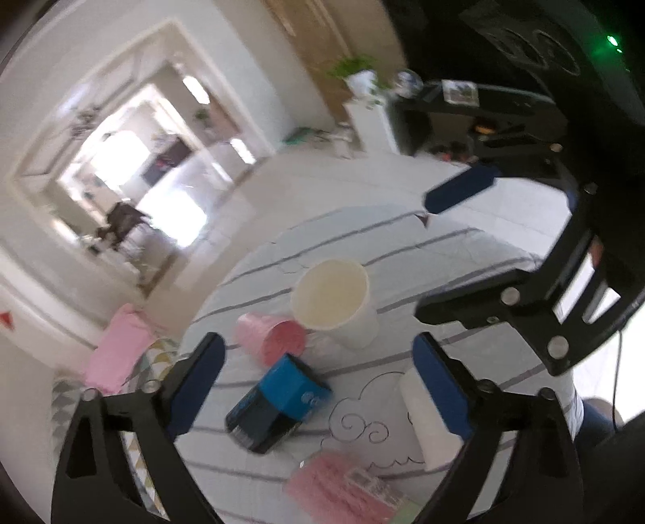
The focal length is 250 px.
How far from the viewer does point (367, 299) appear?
0.195 m

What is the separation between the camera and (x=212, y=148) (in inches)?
167.50

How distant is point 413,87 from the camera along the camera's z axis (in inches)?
43.64

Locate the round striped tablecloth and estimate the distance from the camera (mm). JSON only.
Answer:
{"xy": [463, 257], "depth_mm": 251}

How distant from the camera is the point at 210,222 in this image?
2.412 metres

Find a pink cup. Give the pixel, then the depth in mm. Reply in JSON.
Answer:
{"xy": [270, 338], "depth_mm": 251}

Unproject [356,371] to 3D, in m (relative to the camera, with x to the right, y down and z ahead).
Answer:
(0.042, 0.110, 0.240)

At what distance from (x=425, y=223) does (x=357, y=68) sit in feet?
4.734

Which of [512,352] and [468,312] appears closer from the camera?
[468,312]

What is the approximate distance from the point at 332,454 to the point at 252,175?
2.738 metres

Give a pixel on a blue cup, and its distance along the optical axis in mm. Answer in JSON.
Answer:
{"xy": [278, 403], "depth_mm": 200}

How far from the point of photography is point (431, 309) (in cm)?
10.3

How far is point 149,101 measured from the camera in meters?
3.176

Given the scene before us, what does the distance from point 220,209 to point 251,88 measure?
4.455 ft

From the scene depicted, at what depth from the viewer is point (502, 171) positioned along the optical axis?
0.358ft

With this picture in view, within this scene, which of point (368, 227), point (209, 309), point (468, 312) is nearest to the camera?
point (468, 312)

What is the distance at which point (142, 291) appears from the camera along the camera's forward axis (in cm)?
230.8

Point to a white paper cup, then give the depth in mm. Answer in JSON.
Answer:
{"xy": [336, 304], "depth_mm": 207}

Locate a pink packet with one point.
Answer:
(342, 483)

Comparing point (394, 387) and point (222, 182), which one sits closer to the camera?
point (394, 387)

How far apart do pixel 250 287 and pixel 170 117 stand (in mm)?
5350

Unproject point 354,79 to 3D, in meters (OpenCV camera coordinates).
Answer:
(0.238, -1.168, 1.219)
